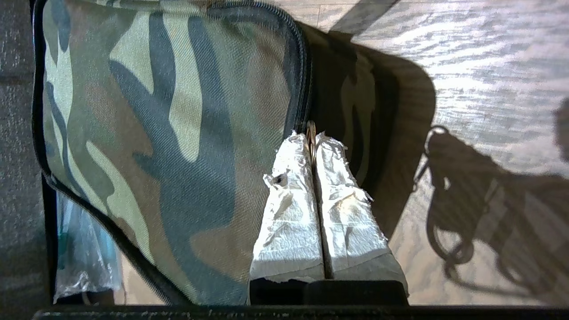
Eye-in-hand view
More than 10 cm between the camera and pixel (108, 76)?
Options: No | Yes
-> Yes
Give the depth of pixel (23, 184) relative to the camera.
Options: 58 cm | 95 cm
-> 58 cm
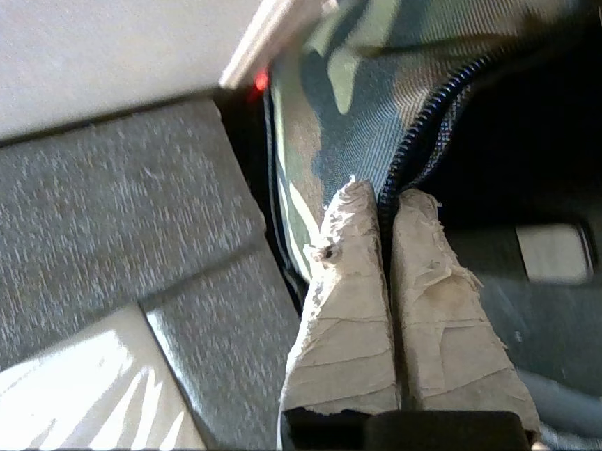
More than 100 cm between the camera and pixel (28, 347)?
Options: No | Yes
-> No
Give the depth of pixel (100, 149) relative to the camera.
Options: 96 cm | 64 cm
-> 64 cm
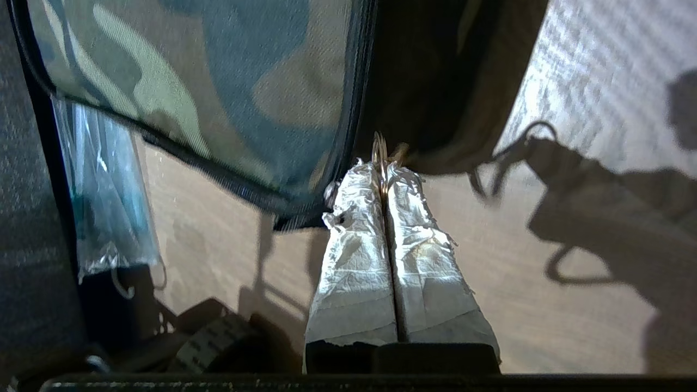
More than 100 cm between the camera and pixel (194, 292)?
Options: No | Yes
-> No
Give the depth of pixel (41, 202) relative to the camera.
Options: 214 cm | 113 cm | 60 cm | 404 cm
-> 60 cm
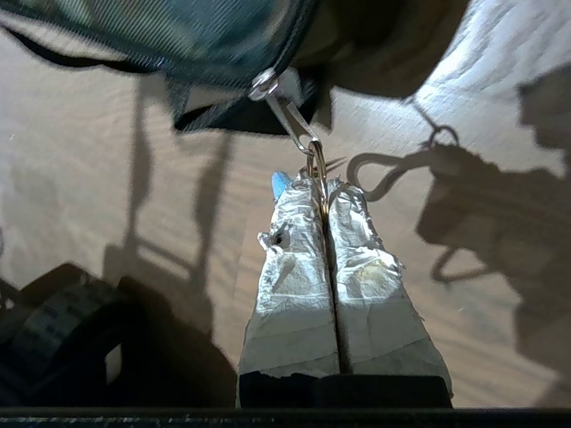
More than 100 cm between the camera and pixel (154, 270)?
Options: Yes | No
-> No
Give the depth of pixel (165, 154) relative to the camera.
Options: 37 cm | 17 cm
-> 37 cm
